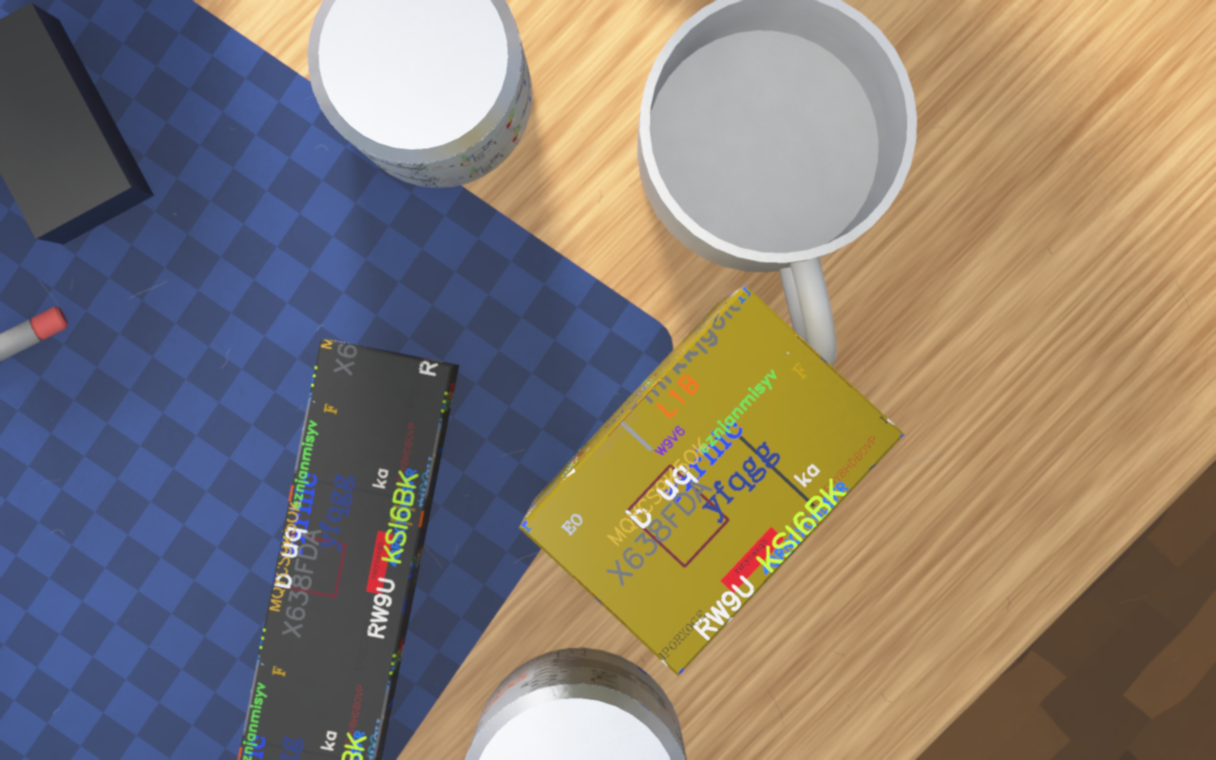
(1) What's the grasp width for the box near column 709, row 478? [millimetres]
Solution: 66
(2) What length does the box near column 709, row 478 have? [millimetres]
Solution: 96
